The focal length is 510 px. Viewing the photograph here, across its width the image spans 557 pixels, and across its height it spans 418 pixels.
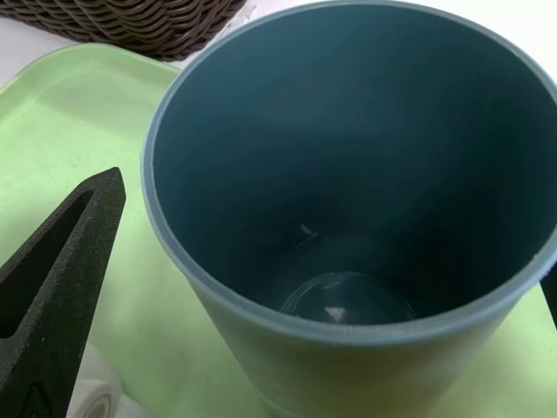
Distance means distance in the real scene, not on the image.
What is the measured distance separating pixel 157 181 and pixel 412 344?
4.6cm

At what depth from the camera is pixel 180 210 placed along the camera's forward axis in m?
0.10

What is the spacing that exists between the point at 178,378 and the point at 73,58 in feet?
0.58

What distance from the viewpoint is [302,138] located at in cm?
12.7

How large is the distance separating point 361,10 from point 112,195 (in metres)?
0.07

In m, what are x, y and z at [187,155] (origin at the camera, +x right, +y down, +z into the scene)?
(-0.018, -0.011, 0.102)

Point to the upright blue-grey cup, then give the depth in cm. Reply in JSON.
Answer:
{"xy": [362, 218], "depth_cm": 14.2}

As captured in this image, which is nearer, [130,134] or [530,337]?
[530,337]

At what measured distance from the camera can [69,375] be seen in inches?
3.38

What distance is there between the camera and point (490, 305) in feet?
0.22

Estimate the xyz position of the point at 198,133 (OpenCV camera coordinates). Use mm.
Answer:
(-17, -16, 106)

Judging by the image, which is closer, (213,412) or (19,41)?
(213,412)

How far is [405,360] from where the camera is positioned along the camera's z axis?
0.236ft

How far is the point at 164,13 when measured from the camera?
23.0 centimetres

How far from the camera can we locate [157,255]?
20.0 centimetres

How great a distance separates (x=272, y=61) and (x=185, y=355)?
110 millimetres

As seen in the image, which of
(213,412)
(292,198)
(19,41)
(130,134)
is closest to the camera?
(292,198)

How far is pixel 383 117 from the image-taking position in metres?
0.12
